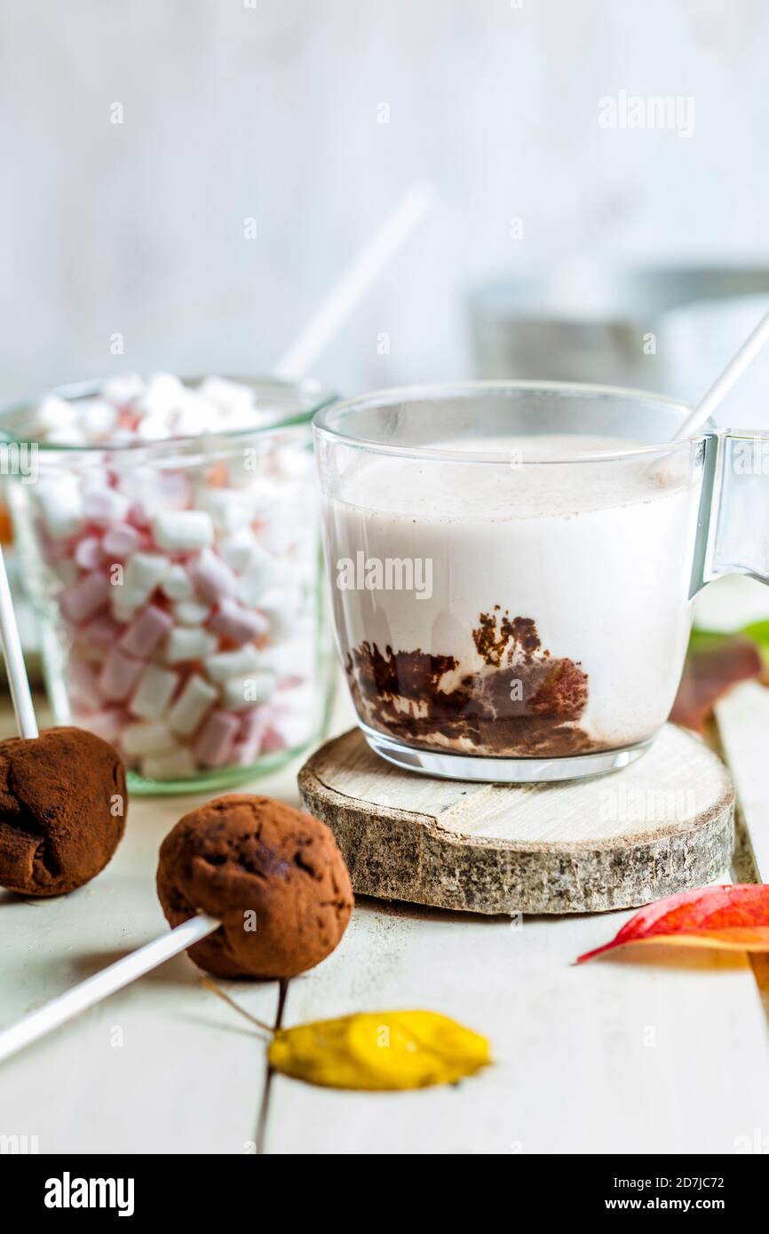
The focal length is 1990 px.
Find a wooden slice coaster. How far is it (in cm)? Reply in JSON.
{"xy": [528, 832], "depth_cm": 46.7}
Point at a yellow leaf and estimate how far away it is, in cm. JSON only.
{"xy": [379, 1050], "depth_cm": 41.6}
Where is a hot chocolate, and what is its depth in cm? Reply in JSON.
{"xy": [513, 595], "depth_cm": 46.8}
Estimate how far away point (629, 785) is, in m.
0.491
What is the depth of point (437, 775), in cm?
49.7
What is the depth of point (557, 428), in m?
0.532
